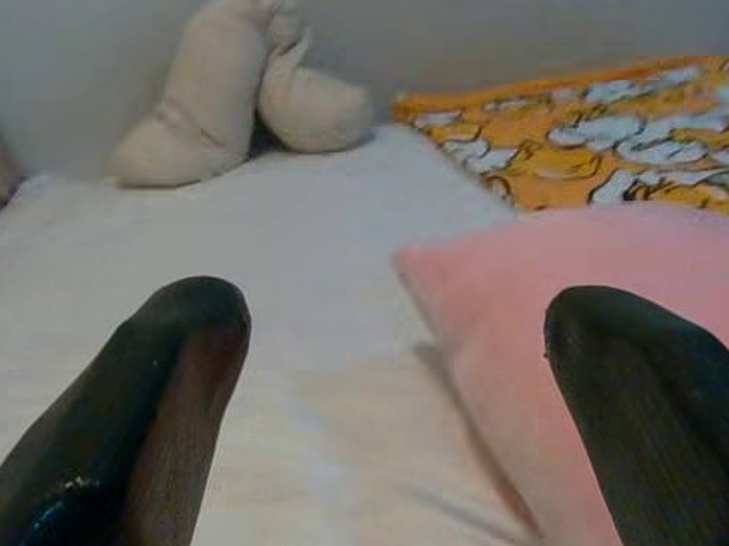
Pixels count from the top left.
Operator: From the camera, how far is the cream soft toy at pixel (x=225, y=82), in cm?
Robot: 102.4 cm.
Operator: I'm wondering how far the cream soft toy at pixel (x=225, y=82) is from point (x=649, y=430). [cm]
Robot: 104.5 cm.
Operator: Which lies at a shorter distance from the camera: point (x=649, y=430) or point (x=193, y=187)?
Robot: Point (x=649, y=430).
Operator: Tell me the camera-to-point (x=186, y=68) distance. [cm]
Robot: 103.3 cm.
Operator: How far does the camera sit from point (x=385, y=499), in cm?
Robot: 36.4 cm.
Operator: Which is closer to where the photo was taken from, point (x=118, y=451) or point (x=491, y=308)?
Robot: Point (x=118, y=451).
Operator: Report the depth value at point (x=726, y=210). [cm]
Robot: 63.0 cm.
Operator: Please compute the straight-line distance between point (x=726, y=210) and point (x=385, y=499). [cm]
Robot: 48.7 cm.
